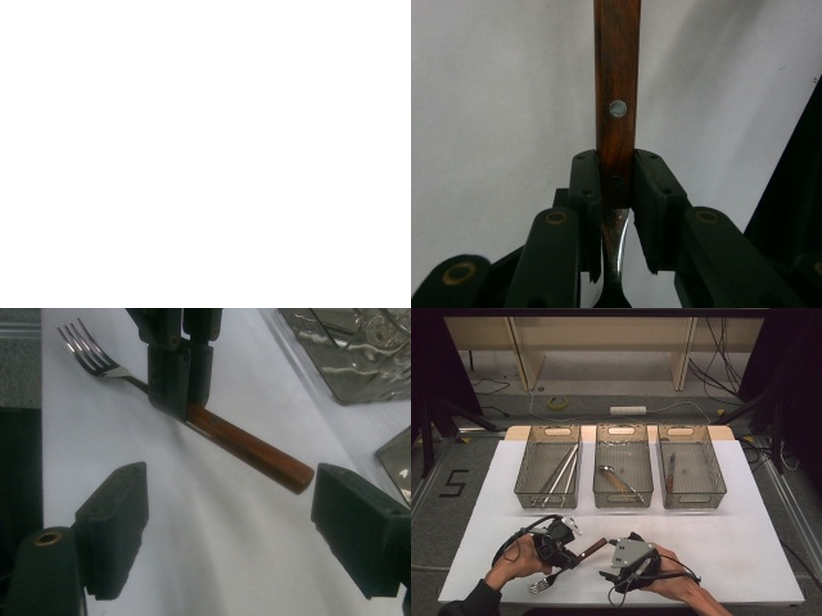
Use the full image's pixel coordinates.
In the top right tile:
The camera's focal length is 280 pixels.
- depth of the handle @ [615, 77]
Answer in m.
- 0.080 meters
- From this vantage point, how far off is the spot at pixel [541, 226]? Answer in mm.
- 64 millimeters
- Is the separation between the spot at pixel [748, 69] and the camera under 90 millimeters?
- No
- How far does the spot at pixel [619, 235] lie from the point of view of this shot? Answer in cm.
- 9.2 centimeters
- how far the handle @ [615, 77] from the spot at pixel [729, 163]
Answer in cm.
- 9.5 centimeters
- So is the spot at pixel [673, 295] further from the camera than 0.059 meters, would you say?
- Yes
